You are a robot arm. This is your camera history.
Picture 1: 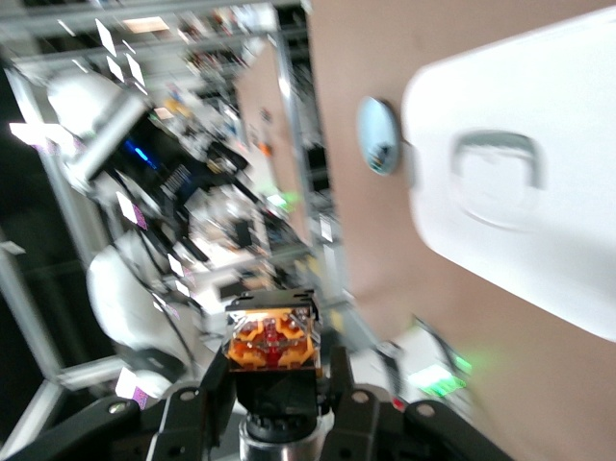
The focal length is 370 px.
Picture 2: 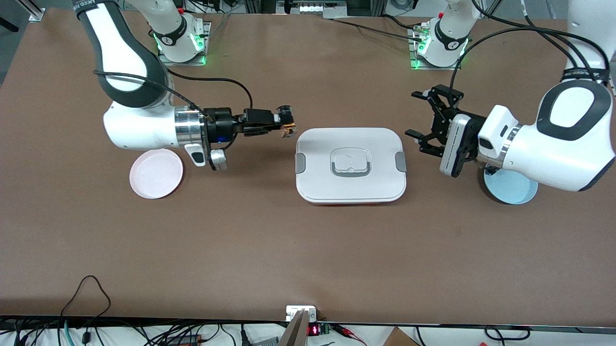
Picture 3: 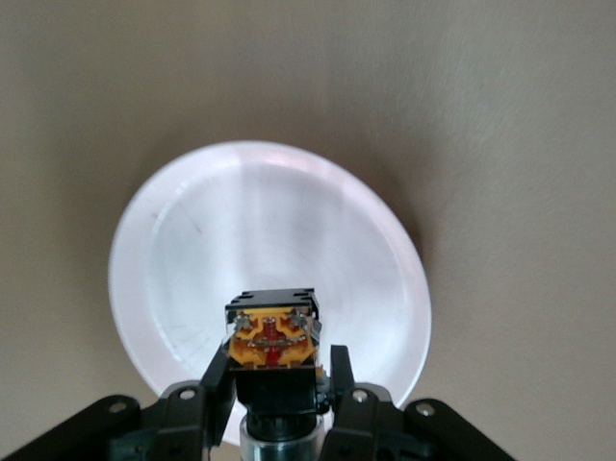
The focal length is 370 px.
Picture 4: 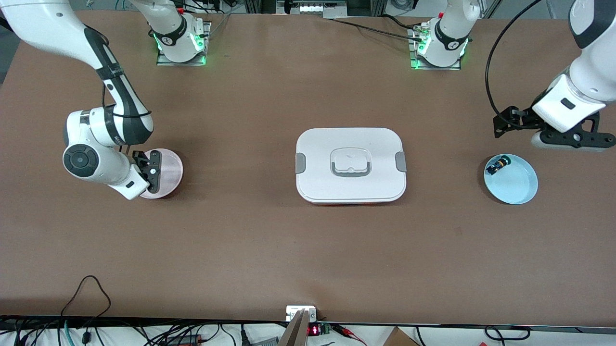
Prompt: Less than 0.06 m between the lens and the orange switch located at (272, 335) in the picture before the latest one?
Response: no

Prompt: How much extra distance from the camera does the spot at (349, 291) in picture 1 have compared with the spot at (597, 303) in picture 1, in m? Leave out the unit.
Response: 1.312

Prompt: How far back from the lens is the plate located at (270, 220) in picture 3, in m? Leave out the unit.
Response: 0.203

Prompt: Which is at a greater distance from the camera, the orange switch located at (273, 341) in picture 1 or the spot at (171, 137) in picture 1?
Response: spot at (171, 137) in picture 1

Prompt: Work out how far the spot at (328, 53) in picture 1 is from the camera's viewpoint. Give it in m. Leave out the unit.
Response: 1.155

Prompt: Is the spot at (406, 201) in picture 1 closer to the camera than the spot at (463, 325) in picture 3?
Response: no

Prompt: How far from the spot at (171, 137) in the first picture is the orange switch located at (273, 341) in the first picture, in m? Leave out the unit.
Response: 0.321

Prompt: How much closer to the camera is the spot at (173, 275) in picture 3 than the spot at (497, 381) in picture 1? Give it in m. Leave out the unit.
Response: 0.477

